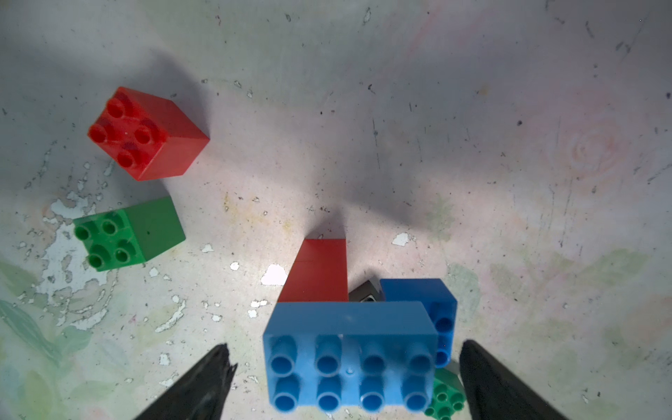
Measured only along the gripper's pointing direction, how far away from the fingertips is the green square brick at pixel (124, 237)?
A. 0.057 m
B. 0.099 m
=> A
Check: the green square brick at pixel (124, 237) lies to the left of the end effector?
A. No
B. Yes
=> B
